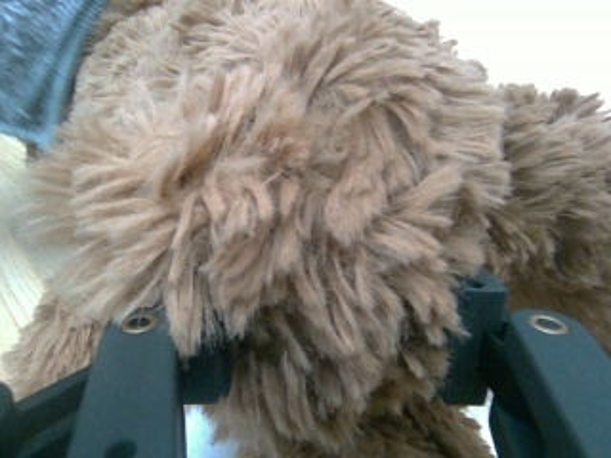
[request] What depth does the camera see the spot at pixel x=277, y=153 at, in centimeters? Tell me briefly.
[reply] The spot at pixel x=277, y=153 sits about 7.5 cm away.
[request] In three-dimensional space, how far apart are the spot at pixel x=256, y=397 and the spot at pixel x=310, y=418, in centimeters? Tell me briefly.
[reply] I'd say 1.0 cm.
[request] Is it the spot at pixel x=231, y=229 or the spot at pixel x=6, y=195 that's closer to the camera? Tell me briefly.
[reply] The closer one is the spot at pixel x=231, y=229.
[request] Check: the spot at pixel x=382, y=35 nearer than 4 cm to camera?
[reply] No.
